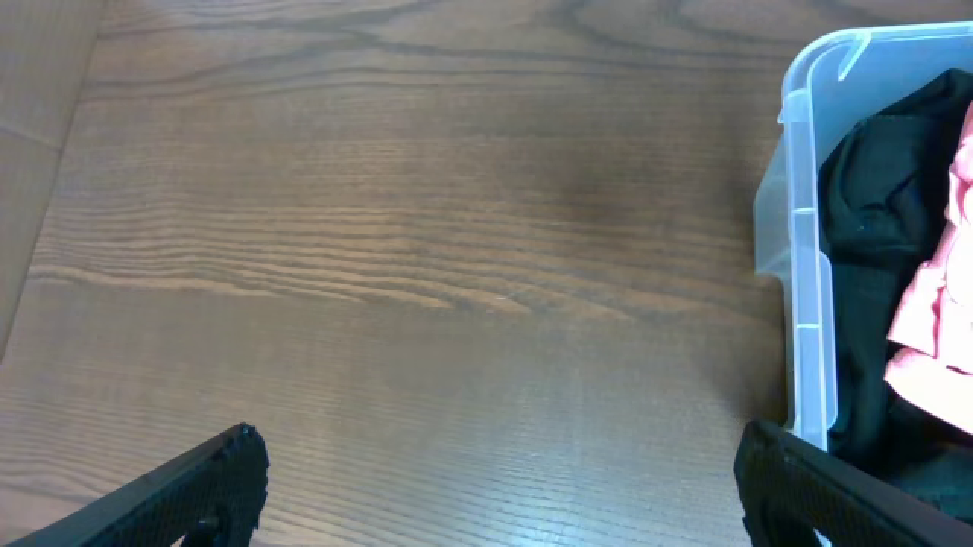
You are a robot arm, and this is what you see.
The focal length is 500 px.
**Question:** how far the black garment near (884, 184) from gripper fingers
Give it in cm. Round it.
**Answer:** 27 centimeters.

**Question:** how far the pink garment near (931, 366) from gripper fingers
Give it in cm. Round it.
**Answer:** 24 centimeters.

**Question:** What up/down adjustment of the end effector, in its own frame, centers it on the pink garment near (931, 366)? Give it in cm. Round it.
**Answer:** Down by 7 centimeters.

